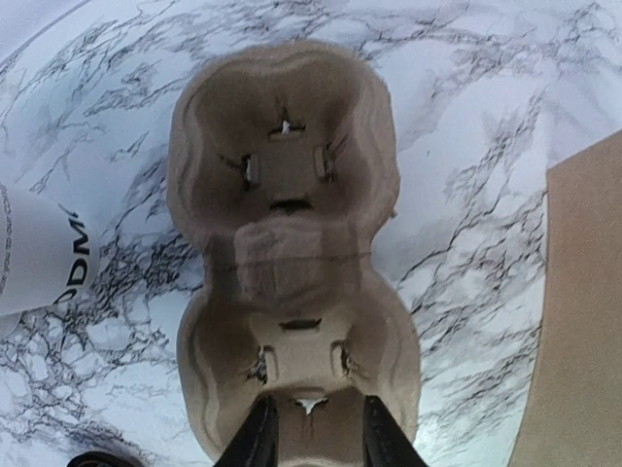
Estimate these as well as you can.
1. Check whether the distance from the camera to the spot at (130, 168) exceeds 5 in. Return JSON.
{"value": true}
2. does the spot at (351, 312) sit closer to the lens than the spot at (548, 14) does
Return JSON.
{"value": true}
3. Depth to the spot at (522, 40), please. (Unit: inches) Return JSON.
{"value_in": 7.9}
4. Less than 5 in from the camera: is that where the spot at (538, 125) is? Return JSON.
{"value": false}
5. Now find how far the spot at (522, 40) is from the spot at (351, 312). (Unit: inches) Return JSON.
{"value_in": 10.2}
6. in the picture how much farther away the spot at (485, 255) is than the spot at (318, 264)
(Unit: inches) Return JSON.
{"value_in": 2.0}
